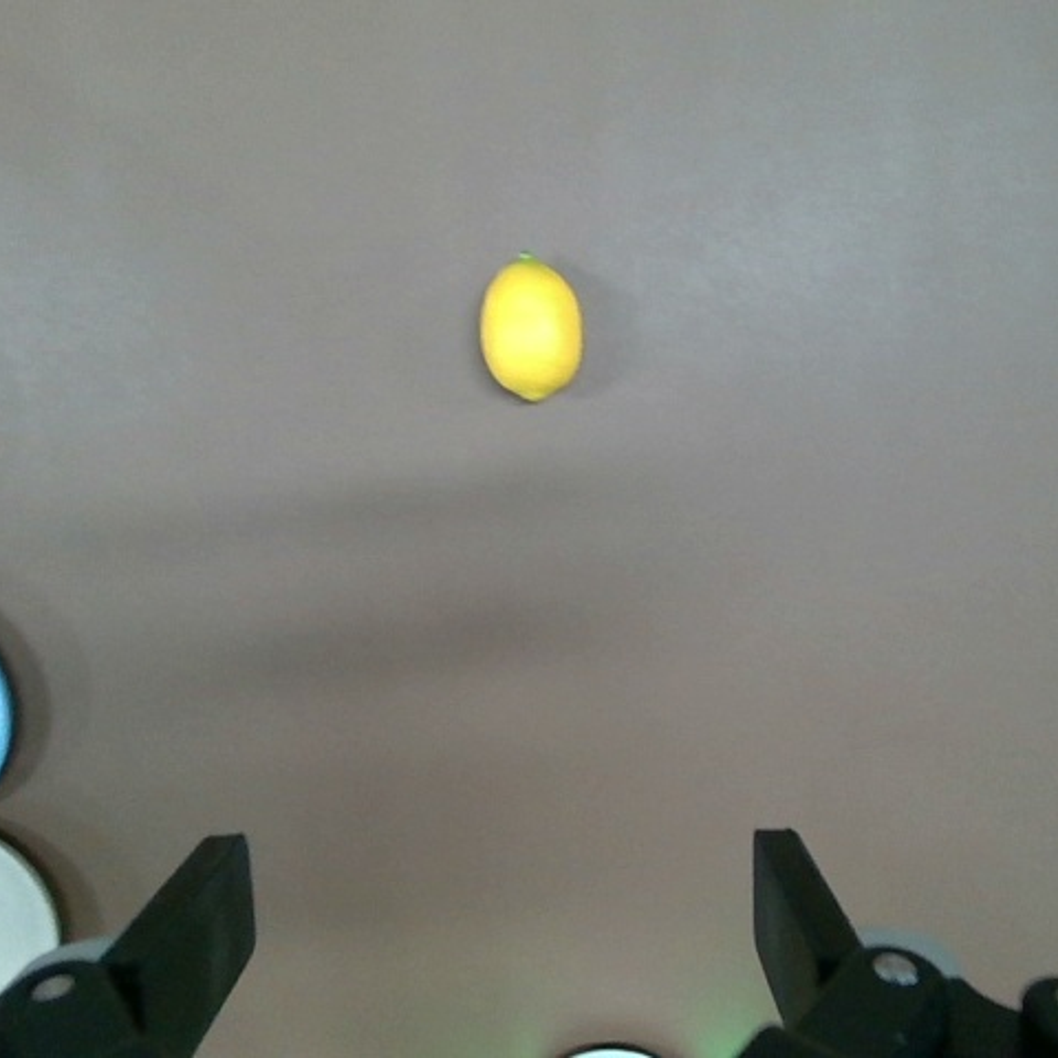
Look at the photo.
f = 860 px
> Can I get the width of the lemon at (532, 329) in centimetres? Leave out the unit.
6.6
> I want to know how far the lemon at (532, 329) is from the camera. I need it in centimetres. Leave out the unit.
52.6
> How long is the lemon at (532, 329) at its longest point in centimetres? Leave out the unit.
9.4
